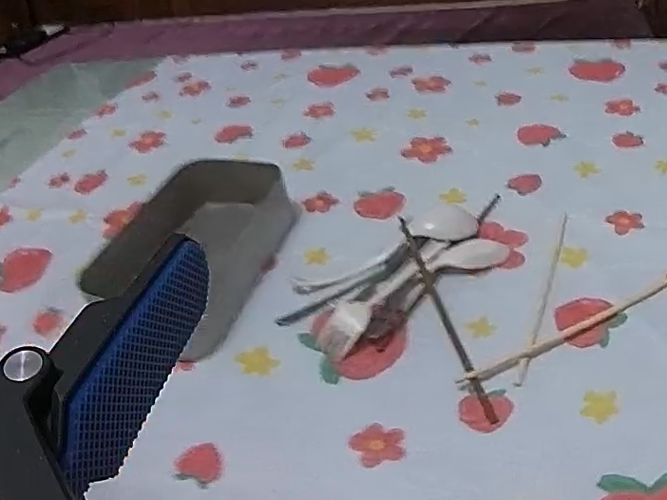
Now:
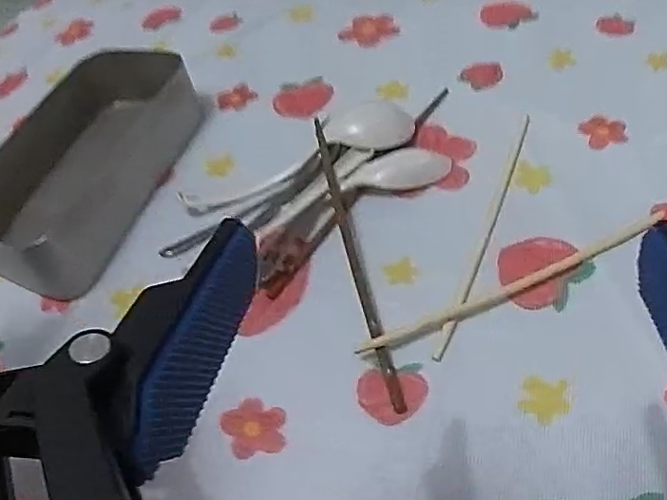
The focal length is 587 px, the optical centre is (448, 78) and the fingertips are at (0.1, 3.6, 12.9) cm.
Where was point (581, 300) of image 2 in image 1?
[619, 339]
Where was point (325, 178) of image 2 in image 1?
[414, 262]
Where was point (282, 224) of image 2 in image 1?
[383, 297]
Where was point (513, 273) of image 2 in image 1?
[567, 323]
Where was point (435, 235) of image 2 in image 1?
[504, 300]
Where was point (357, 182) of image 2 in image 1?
[439, 265]
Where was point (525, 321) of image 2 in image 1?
[579, 355]
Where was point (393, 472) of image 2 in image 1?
[493, 466]
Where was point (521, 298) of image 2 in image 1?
[574, 340]
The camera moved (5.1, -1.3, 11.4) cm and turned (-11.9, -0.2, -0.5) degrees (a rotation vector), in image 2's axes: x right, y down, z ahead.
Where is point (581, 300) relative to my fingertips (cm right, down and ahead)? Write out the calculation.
Match in image 1: (619, 339)
Lens distortion: too large to triangulate
Depth ≈ 29.0 cm
Right of the camera ≈ 7.1 cm
Down from the camera ≈ 11.8 cm
From the fingertips = (right, down, depth) − fingertips = (7.1, 11.8, 29.0) − (0.1, 3.6, 12.9) = (7.0, 8.2, 16.1) cm
Between the fingers? no
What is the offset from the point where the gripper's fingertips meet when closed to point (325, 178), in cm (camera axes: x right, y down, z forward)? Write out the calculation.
Match in image 1: (414, 262)
Lens distortion: small
With the camera's turn undone = (414, 262) rotated by (11.9, 0.2, 0.5) degrees = (416, 134)
Disparity in x = 416 − 325 = 91 px
Pixels from centre = 416 − 448 = -32 px
Depth = (focal length × move right − pixels from centre × move ahead) / disparity = (587 × 5.1 − (-32) × 11.4) / 91 = (2993.7 − (-364.8)) / 91 = 3358.5 / 91 = 36.9 cm
Right of the camera ≈ -7.9 cm
Down from the camera ≈ 6.4 cm
From the fingertips = (right, down, depth) − fingertips = (-7.9, 6.4, 36.9) − (0.1, 3.6, 12.9) = (-8.0, 2.8, 24.0) cm
Between the fingers? no
